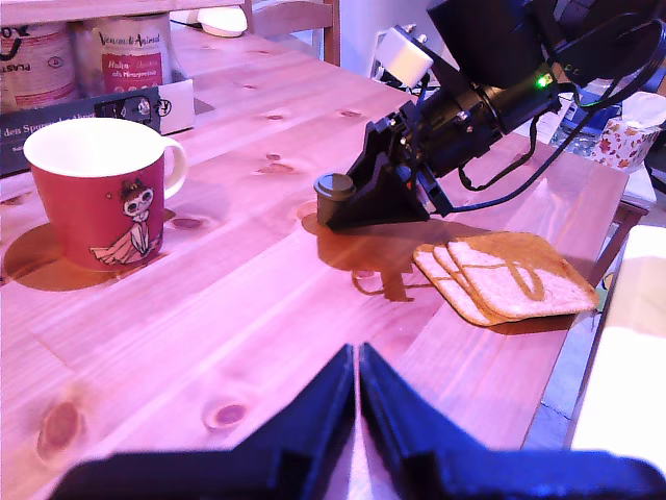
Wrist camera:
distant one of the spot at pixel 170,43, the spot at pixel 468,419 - the spot at pixel 170,43
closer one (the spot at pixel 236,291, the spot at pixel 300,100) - the spot at pixel 236,291
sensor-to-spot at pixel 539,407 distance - 0.315m
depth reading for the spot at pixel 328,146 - 0.562m
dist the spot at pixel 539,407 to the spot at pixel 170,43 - 0.474m
